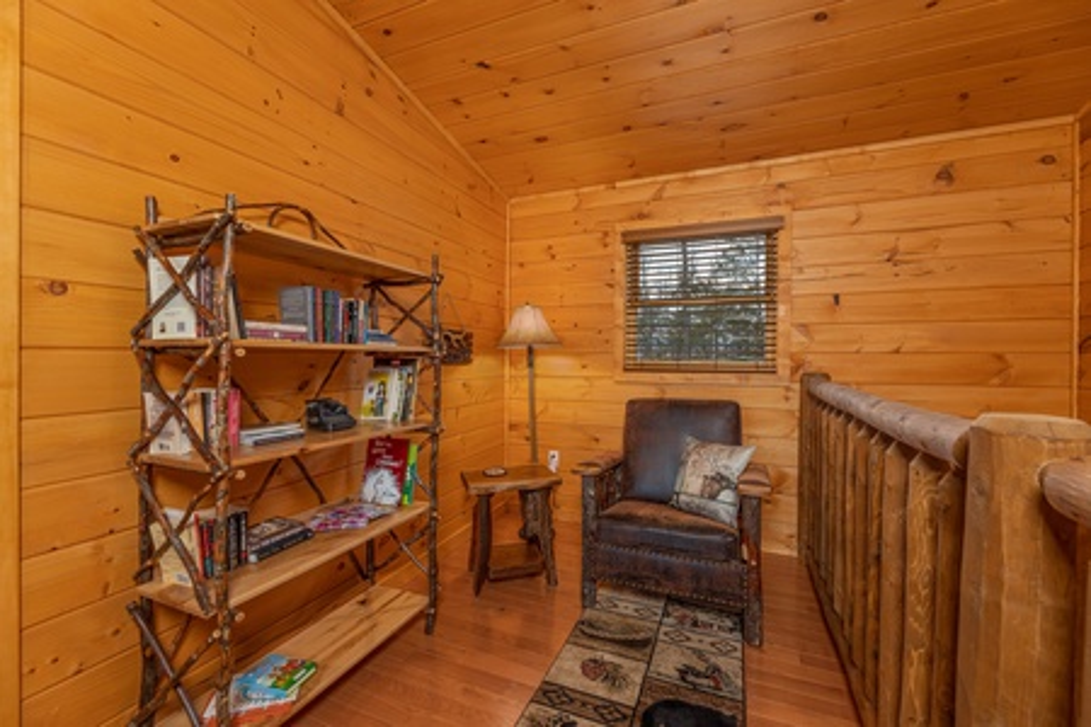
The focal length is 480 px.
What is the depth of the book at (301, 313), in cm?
160.8
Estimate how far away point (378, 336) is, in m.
1.90
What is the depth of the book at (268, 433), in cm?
152.3
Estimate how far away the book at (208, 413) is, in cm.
133.9
